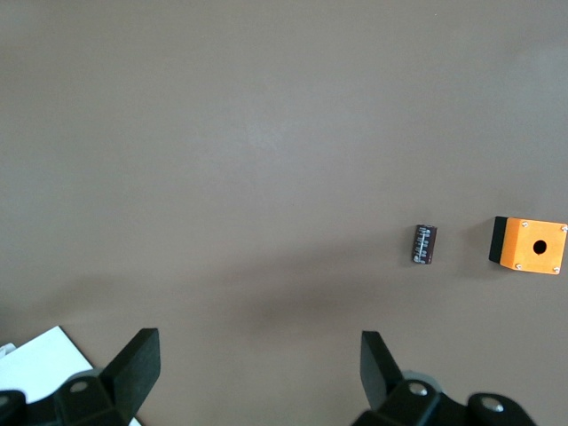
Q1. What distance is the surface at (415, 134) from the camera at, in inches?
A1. Roughly 21.8 in

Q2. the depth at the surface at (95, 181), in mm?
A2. Roughly 566 mm

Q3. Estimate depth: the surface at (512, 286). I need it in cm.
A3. Roughly 57.4 cm

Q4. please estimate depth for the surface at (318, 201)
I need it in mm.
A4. Roughly 565 mm

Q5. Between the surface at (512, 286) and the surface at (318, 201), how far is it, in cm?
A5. Roughly 35.9 cm

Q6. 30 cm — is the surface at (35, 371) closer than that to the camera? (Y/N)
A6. N

